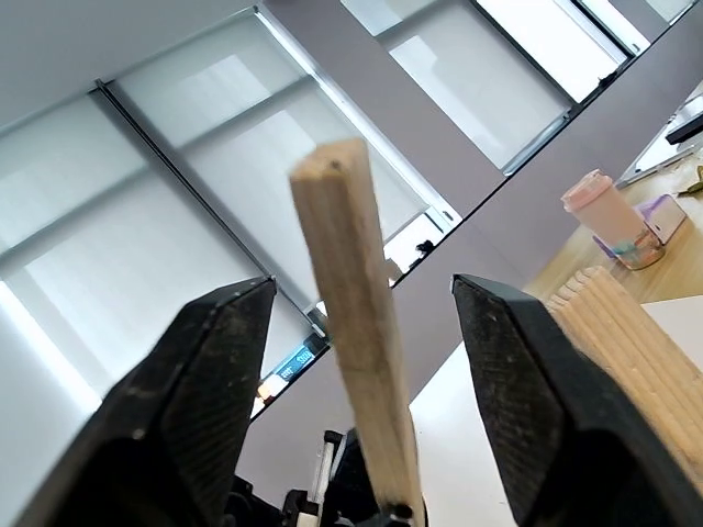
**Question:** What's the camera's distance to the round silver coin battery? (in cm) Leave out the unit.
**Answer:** Can't see any round silver coin battery.

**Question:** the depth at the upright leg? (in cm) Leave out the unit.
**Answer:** 7.4

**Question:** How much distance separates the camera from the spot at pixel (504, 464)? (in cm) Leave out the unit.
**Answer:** 7.7

